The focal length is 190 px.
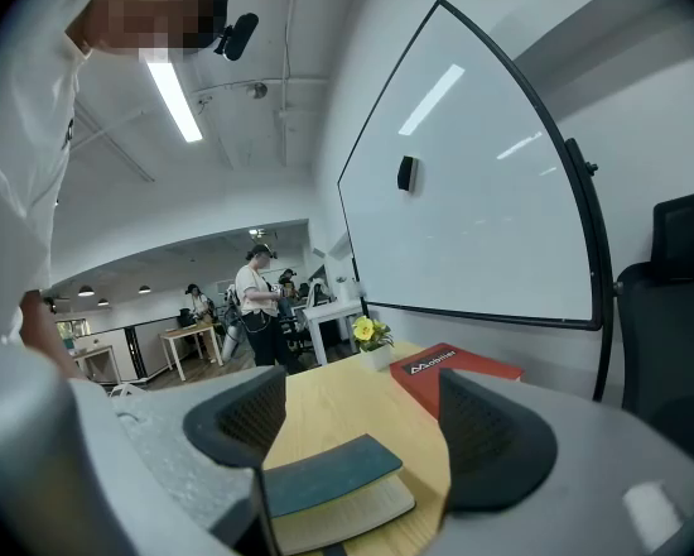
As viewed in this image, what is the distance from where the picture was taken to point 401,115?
53.8 centimetres

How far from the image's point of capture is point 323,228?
304.7 cm

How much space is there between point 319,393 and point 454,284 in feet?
1.598

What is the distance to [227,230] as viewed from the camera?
9.073 feet

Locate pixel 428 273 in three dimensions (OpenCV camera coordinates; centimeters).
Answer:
(28.0, -1.5, 62.2)

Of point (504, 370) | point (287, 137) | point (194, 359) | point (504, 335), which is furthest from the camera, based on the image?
point (194, 359)

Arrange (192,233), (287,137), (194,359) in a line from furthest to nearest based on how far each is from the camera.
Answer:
(194,359) → (192,233) → (287,137)

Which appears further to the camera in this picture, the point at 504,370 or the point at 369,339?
the point at 369,339

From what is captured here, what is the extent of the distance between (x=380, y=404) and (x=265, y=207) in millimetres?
3270

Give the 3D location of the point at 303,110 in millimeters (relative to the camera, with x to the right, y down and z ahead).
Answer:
(-556, -2036, 1870)

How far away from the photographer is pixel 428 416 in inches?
10.94

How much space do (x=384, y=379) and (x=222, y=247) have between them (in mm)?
5369

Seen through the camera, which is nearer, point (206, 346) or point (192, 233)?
point (192, 233)

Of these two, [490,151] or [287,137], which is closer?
[490,151]

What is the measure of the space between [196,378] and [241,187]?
313.8cm

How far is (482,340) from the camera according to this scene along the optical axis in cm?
71.8

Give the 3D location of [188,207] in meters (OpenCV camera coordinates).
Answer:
(-2.652, -1.157, 2.591)

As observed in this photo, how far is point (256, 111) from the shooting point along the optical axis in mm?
1868

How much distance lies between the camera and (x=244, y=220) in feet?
9.312

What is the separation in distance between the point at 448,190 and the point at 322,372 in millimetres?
678

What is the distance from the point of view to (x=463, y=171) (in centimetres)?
39.6

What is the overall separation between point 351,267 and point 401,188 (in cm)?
181.1

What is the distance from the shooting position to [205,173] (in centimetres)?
266.9
